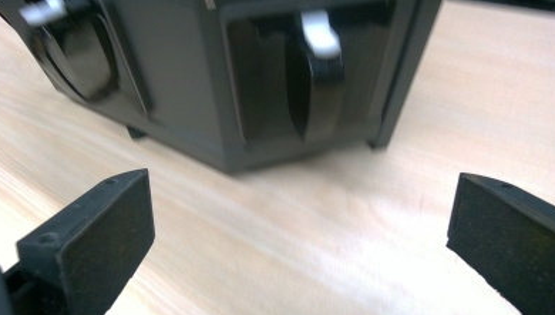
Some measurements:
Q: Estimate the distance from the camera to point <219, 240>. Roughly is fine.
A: 199 mm
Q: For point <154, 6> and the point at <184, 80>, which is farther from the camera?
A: the point at <184, 80>
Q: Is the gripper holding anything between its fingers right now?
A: No, the space between the gripper's two fingers is empty.
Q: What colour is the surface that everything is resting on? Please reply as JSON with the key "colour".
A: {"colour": "light beige"}
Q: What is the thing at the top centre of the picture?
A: It is a dark, boxy object with a recessed front and an upright handle-like piece, possibly a toy appliance or cabinet.
